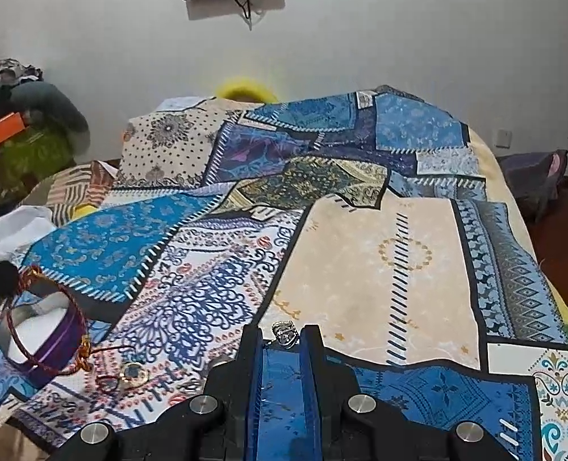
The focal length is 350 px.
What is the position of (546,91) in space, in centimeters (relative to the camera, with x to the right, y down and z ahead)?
(125.3, -68.4, 123.5)

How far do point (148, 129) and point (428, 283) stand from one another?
0.65 metres

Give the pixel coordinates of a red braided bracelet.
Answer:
(50,324)

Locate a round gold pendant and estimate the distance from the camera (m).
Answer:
(131,373), 0.216 m

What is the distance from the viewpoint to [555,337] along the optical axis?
204mm

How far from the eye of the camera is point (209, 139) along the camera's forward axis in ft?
2.30

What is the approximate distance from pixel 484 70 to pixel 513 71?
0.519ft

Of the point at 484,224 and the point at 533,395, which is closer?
the point at 533,395

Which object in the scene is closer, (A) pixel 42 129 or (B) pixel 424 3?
(B) pixel 424 3

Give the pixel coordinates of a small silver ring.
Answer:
(284, 331)

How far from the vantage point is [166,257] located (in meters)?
0.38

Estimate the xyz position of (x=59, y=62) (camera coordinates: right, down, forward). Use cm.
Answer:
(-114.8, -89.4, 139.8)

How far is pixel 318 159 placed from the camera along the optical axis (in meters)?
0.56

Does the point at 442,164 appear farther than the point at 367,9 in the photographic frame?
No

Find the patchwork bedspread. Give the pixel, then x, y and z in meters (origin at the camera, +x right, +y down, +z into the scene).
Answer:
[400,262], at (0.109, 0.029, 0.317)

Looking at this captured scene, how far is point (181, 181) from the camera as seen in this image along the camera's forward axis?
0.65 metres

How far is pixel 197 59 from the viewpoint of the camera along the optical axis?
1398mm

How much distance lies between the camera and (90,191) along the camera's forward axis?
1012 mm

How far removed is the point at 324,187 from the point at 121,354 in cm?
36.3

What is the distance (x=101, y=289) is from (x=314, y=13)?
1345mm

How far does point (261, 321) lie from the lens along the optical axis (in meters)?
0.25
